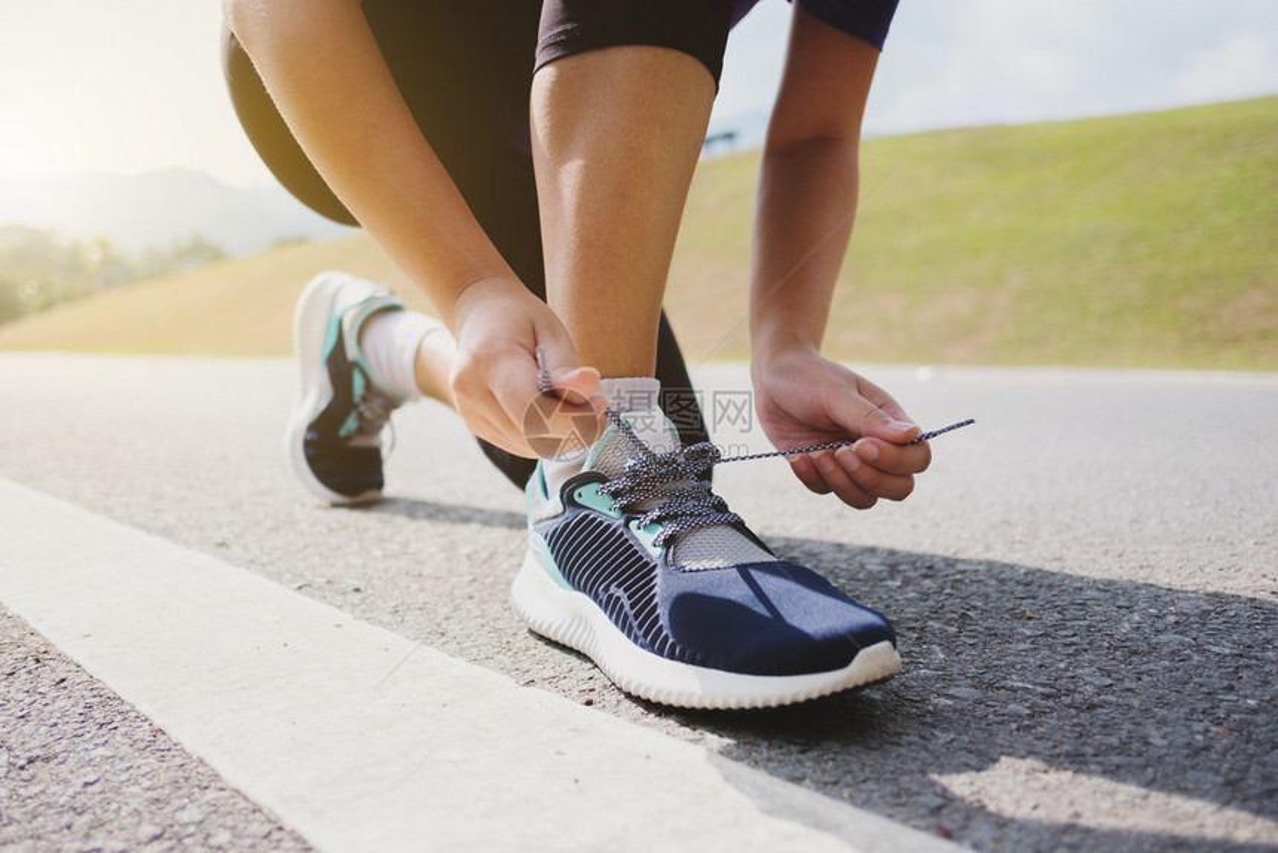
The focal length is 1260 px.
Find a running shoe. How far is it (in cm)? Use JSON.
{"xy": [685, 586], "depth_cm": 74.4}
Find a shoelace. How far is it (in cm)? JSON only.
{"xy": [685, 474], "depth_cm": 82.8}
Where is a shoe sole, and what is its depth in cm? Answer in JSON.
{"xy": [663, 672], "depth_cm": 71.6}
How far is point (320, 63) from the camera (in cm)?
75.5
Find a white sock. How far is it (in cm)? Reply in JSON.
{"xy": [621, 404], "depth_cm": 80.5}
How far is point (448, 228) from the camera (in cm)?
75.3
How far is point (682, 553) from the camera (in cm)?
77.2
